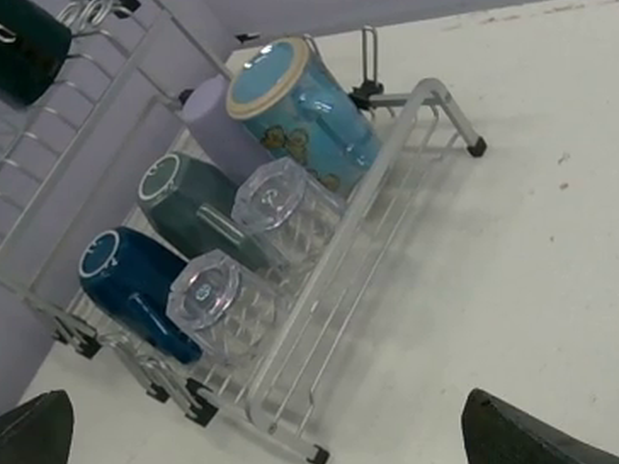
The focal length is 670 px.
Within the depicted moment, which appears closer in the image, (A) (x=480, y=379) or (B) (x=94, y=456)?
(A) (x=480, y=379)

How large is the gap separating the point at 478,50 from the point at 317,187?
27.4 centimetres

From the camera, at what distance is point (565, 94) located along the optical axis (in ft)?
1.880

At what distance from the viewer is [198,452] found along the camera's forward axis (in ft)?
1.901

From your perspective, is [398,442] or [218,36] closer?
[398,442]

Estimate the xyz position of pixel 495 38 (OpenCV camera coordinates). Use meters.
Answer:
(0.176, -0.183, 0.666)

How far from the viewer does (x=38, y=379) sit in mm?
808

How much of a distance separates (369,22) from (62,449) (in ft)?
2.614

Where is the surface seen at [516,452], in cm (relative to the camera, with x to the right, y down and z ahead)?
(3.6, 3.8, 11.5)

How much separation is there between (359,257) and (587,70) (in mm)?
241

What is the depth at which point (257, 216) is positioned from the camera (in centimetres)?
49.5

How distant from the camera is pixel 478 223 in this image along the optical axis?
547mm

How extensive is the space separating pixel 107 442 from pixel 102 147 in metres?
0.413

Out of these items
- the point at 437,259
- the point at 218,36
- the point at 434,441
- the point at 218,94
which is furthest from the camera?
the point at 218,36

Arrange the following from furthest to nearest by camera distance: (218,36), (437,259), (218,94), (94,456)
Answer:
1. (218,36)
2. (94,456)
3. (218,94)
4. (437,259)

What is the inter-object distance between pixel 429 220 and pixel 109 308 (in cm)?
28.0

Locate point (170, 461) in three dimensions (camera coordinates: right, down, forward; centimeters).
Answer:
(-12.7, 21.1, 59.2)

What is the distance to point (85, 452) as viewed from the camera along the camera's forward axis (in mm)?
670

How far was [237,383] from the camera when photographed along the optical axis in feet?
1.966

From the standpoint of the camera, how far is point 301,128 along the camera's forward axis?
54.0 centimetres

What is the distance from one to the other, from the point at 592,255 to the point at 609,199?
4.7cm

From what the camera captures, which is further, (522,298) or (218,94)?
(218,94)

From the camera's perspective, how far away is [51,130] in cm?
82.8
